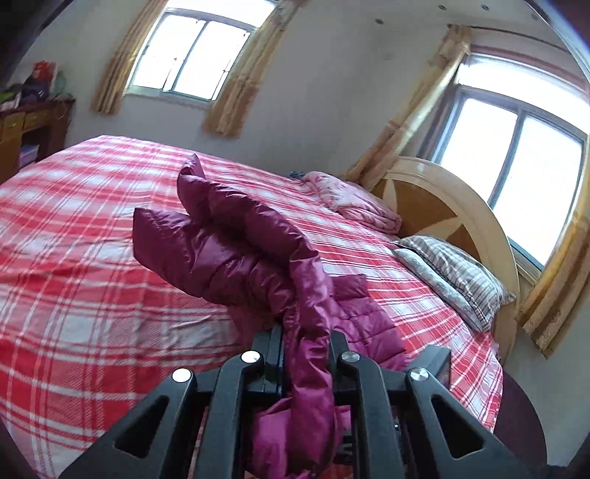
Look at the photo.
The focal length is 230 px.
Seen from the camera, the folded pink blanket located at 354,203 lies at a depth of 45.2 in.
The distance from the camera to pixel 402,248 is 34.8 in.
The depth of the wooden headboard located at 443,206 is 41.5 in.
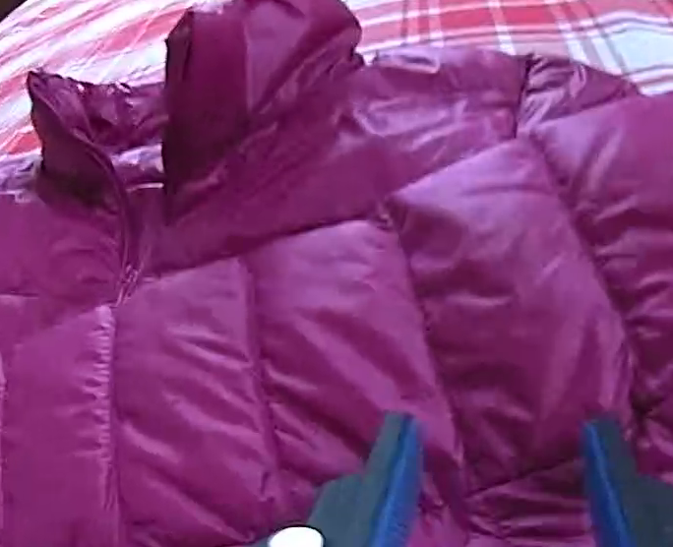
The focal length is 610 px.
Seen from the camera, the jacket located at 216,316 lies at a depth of 7.2 in.
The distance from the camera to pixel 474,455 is 5.3 in.
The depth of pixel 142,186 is 10.8 in.
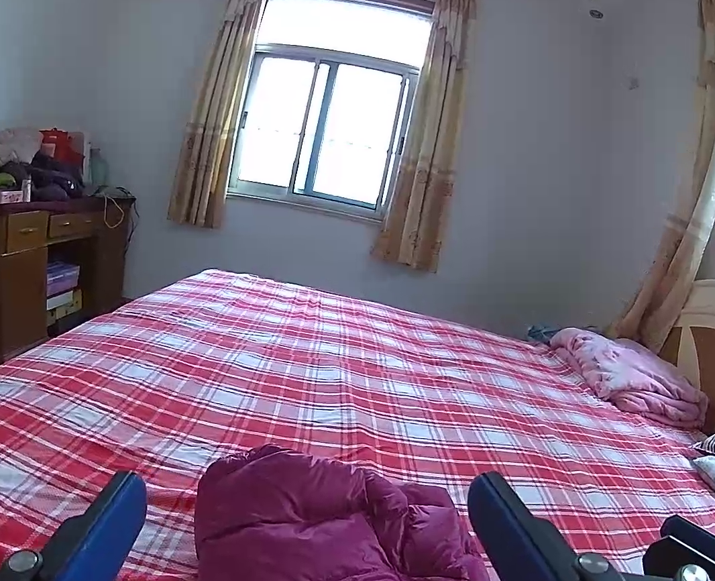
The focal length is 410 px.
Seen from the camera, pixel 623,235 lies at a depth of 82.3 in.
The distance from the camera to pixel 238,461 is 11.9 in.
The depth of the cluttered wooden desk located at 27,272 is 54.8 in.
